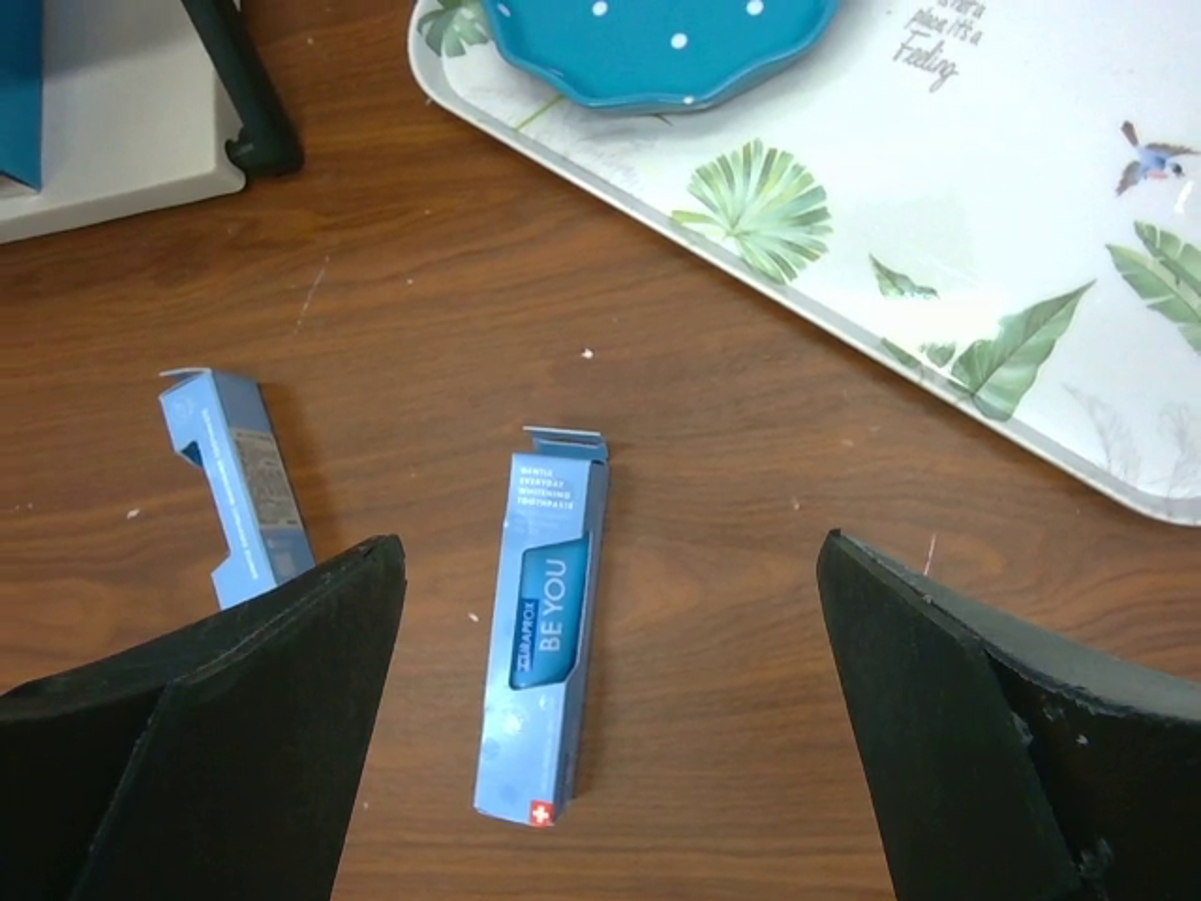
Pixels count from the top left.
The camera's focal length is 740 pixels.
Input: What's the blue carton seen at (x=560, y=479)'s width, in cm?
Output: 4.4 centimeters
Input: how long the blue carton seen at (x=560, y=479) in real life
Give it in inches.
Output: 6.8 inches
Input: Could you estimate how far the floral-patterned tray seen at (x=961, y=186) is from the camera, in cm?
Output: 31.9 centimeters
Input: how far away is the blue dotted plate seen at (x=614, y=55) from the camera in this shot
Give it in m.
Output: 0.347 meters
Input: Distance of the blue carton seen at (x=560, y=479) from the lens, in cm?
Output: 32.2 centimeters
